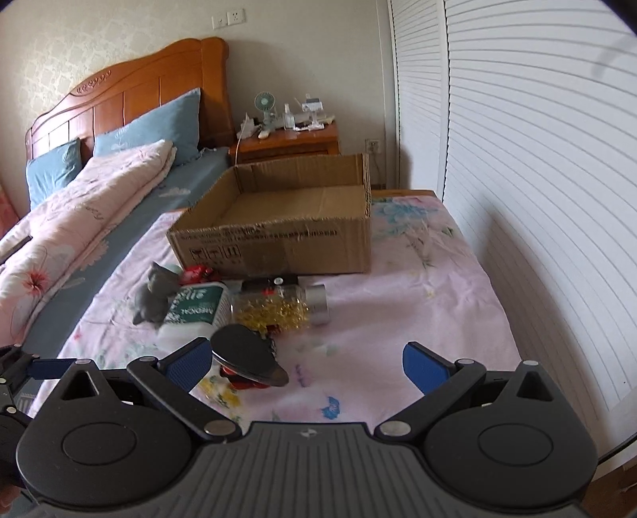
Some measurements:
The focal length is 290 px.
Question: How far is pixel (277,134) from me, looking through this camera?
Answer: approx. 124.7 centimeters

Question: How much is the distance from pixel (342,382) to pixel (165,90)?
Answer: approx. 158.8 centimeters

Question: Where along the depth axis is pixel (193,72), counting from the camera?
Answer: approx. 114.2 centimeters

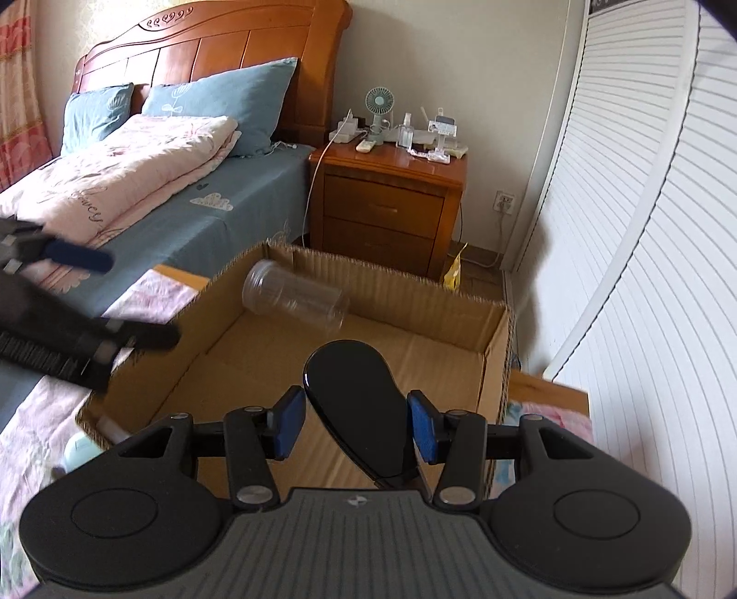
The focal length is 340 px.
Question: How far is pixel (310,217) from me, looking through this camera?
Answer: approx. 110.4 centimeters

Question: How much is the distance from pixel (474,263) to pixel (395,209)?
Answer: approx. 60.8 centimeters

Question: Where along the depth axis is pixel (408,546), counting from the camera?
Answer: approx. 4.4 centimeters

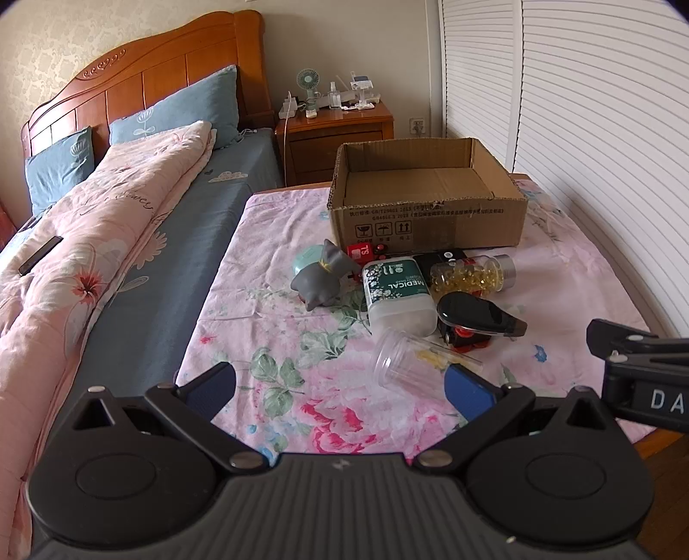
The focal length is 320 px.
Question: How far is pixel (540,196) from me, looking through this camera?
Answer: approx. 47.6 centimeters

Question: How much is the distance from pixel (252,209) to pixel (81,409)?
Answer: approx. 51.9 centimeters

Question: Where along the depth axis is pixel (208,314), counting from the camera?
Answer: approx. 37.8 centimeters

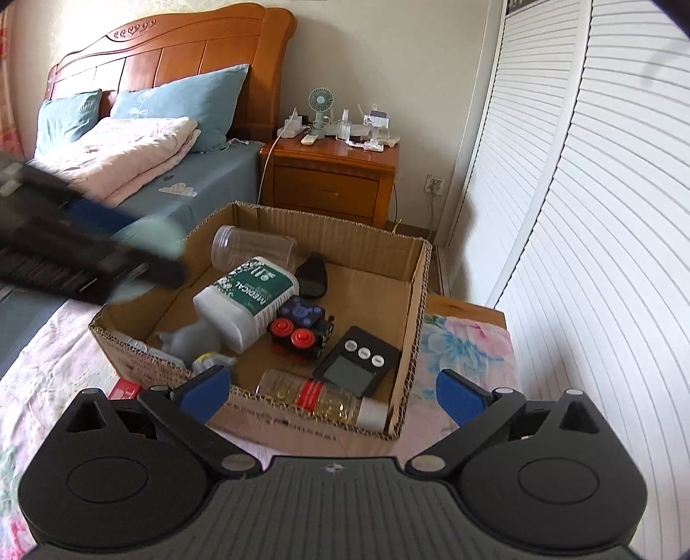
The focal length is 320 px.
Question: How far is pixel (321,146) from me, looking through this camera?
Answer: approx. 105.6 centimeters

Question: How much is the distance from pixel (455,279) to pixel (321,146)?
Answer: approx. 73.9 centimeters

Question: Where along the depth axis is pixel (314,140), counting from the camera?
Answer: approx. 105.6 centimeters

